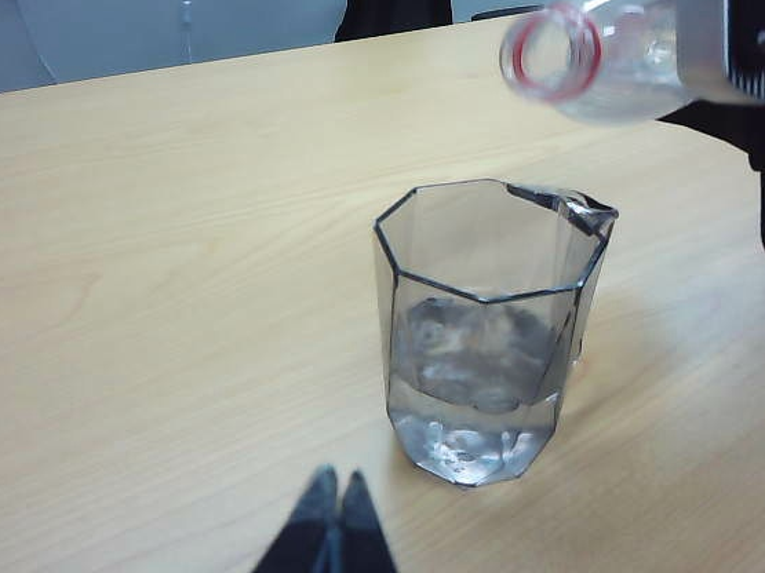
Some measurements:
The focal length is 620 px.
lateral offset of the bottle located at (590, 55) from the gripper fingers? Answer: Should be 7.5 centimetres to the right.
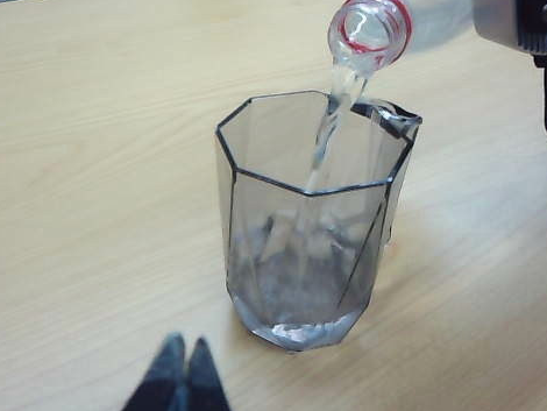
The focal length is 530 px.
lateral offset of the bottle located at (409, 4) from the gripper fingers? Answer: Should be 8.1 centimetres to the right.
